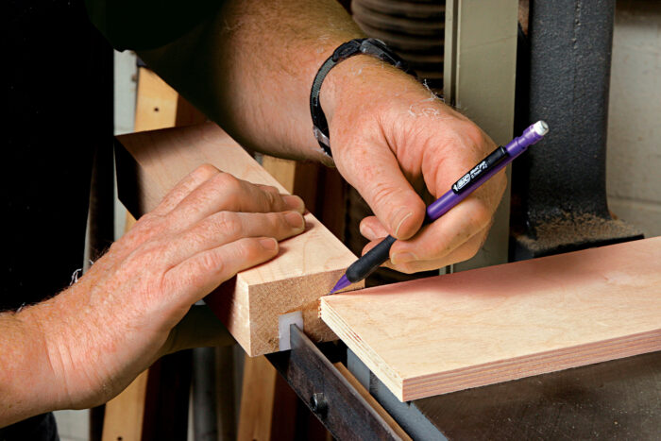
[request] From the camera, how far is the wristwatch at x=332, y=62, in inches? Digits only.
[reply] 28.4
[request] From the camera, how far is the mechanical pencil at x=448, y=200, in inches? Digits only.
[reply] 22.2
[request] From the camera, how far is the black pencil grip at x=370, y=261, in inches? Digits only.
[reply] 22.1
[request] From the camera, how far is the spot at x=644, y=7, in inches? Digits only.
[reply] 37.5
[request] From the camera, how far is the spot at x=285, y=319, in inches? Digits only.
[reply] 22.2
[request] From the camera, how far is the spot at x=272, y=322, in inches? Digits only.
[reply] 22.1
